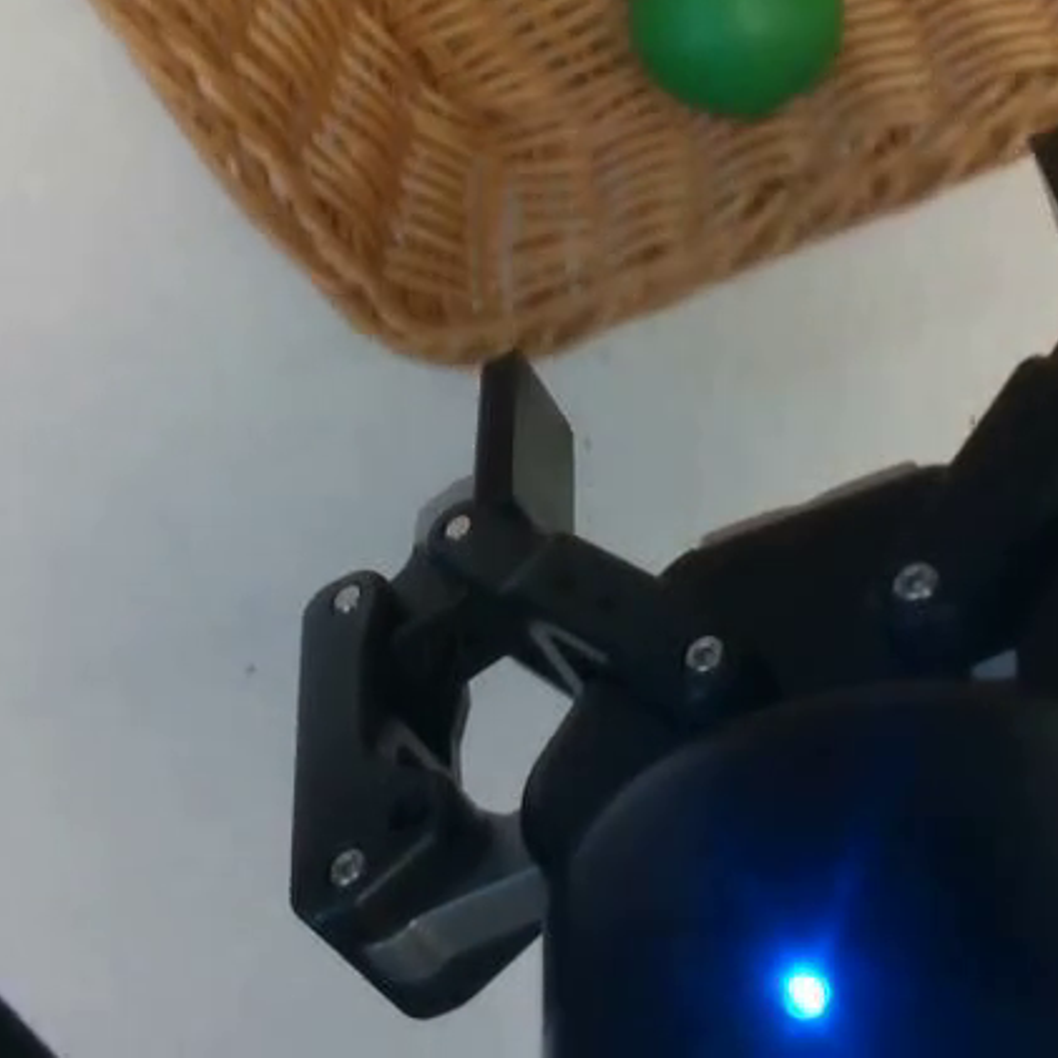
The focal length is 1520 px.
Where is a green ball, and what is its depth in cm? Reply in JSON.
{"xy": [735, 8], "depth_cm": 29.6}
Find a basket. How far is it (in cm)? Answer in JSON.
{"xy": [378, 33], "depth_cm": 33.6}
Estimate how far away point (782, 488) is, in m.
0.434
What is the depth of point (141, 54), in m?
0.294
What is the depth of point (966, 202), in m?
0.377
